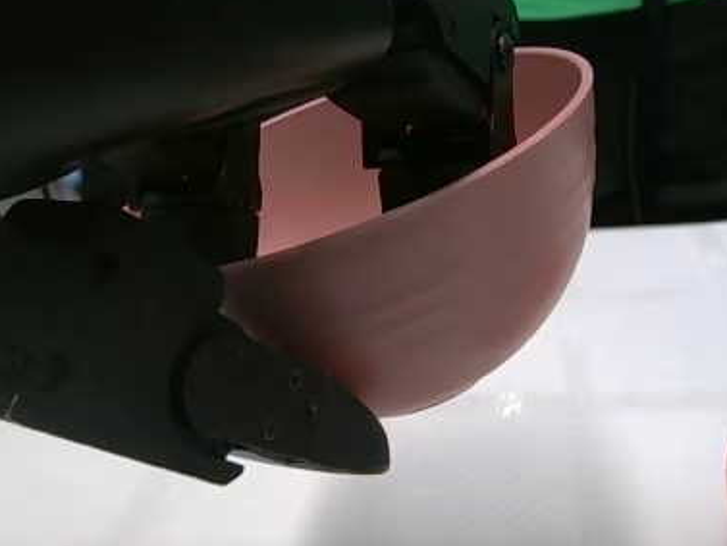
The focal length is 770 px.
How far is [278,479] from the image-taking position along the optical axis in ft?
0.975

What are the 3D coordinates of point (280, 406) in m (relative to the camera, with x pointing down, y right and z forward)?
(0.019, -0.012, 0.114)

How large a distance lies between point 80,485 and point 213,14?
0.274m

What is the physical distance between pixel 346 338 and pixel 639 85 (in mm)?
678

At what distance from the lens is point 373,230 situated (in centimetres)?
12.2

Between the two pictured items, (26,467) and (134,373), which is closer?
(134,373)

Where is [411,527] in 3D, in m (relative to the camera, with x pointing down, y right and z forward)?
(0.090, 0.017, 0.271)

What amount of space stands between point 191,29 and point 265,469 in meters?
0.254

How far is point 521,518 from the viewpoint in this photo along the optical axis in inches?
10.77

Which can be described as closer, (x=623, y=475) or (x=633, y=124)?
(x=623, y=475)

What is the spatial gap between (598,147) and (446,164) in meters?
0.665

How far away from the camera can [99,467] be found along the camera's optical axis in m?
0.312

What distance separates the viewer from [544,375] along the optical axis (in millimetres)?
348

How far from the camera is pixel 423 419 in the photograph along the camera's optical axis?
328mm

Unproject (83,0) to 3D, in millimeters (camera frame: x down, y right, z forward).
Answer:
(-22, -22, 61)

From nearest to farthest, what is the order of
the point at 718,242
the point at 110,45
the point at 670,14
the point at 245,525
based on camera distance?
the point at 110,45, the point at 245,525, the point at 718,242, the point at 670,14

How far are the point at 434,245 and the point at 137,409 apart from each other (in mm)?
54

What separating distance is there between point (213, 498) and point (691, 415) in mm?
195

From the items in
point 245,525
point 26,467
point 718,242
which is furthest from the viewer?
point 718,242

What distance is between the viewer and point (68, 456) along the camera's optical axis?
319 mm

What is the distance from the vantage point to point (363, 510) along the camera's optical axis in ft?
0.916

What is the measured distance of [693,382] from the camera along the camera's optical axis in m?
0.331

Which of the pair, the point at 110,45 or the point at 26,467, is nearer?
the point at 110,45
